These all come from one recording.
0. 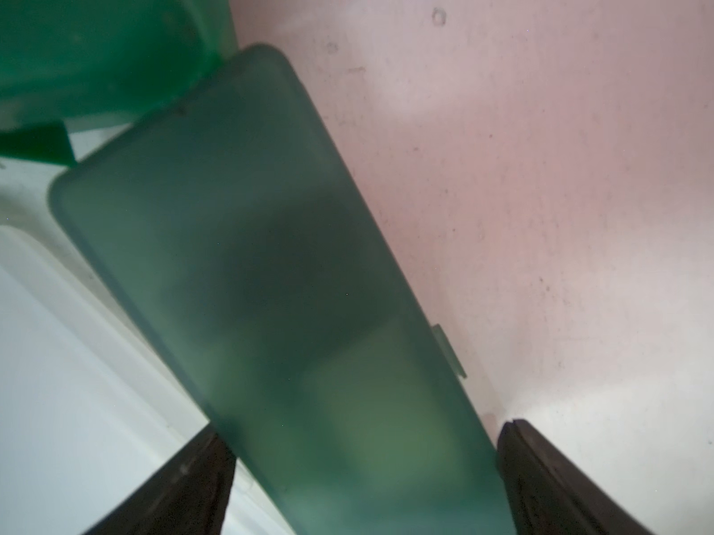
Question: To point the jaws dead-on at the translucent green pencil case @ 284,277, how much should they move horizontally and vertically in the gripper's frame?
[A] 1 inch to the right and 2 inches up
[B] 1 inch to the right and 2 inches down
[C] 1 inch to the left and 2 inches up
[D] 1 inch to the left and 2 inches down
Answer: C

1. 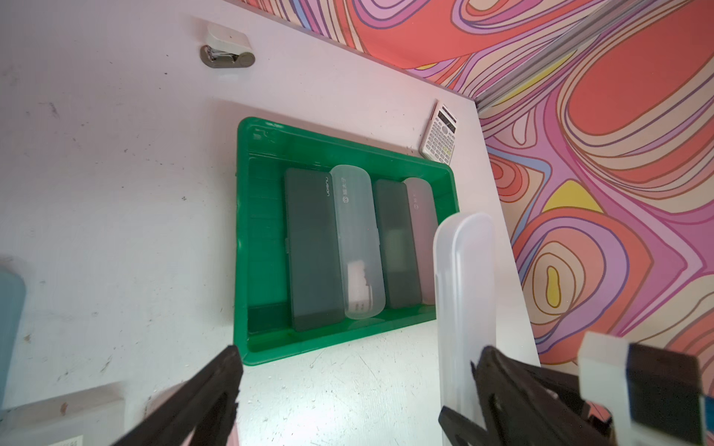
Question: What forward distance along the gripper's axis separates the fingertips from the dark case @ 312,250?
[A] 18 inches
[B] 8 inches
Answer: B

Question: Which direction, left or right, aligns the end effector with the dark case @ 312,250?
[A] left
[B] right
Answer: A

